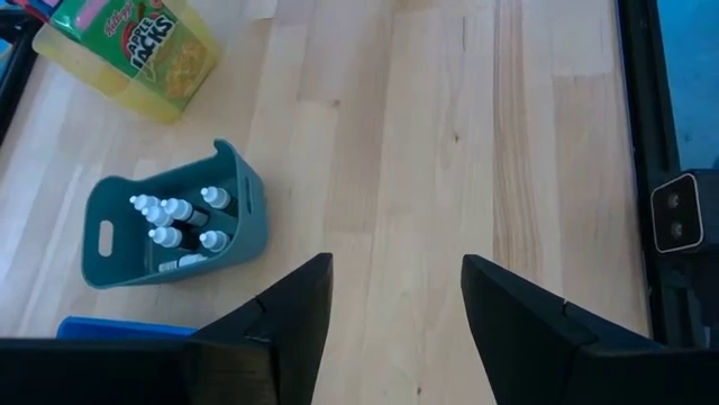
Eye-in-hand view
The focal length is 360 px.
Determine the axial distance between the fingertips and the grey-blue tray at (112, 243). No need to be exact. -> ~20 centimeters
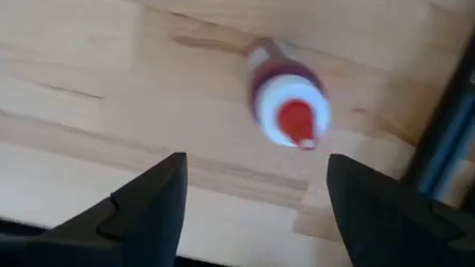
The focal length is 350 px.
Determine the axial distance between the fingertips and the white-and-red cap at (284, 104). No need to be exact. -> ~3 centimeters
